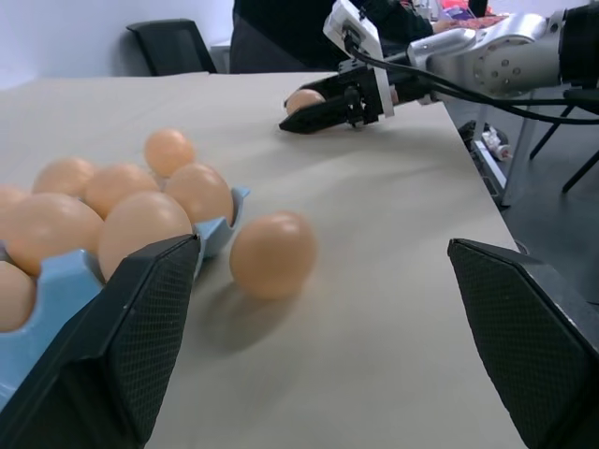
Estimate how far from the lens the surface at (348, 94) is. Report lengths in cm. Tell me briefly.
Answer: Around 38.4 cm.
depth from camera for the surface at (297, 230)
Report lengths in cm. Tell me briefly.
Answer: Around 19.0 cm.
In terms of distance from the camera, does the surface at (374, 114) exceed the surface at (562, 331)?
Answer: yes
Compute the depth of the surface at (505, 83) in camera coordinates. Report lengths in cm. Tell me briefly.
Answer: Looks like 33.1 cm.
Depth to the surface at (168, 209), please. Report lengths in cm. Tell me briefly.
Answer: The camera is 18.5 cm from the surface at (168, 209).
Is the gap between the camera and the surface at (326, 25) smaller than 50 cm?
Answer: yes
